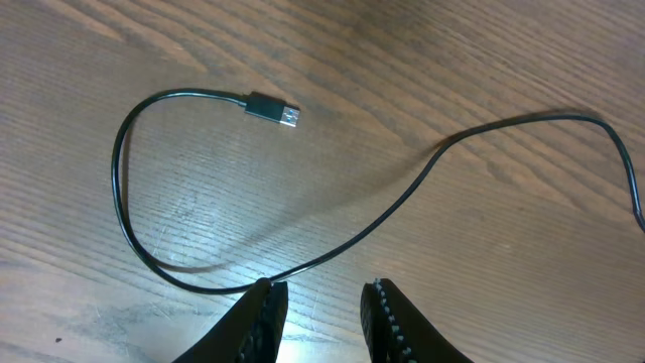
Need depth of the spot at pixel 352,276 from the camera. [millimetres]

282 millimetres

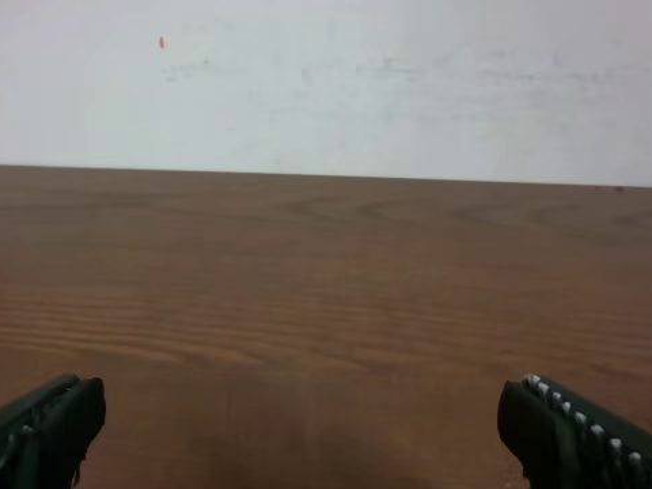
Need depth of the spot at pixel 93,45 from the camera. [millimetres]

537 millimetres

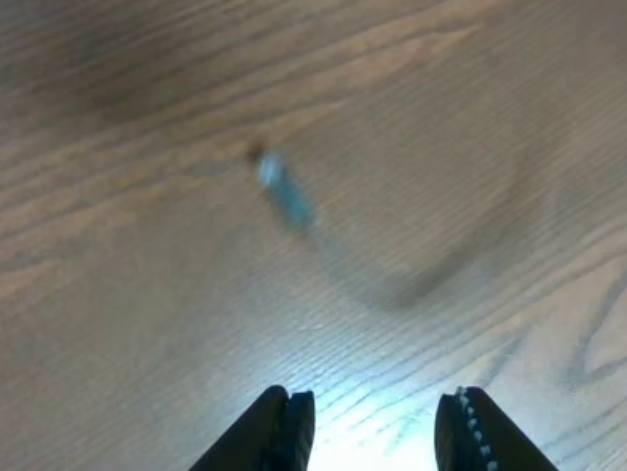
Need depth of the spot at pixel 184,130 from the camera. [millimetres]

305 millimetres

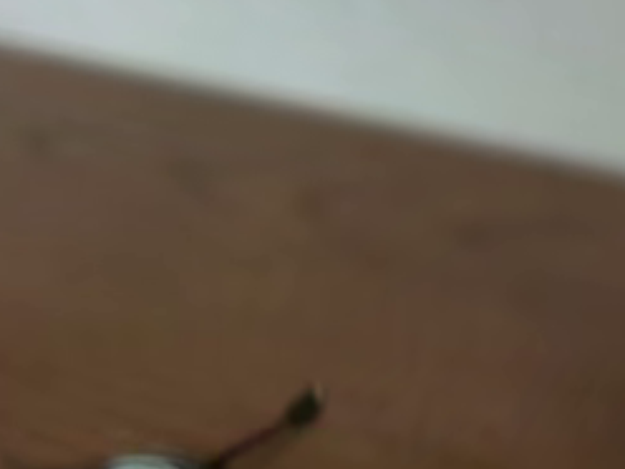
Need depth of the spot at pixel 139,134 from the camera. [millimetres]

624 millimetres

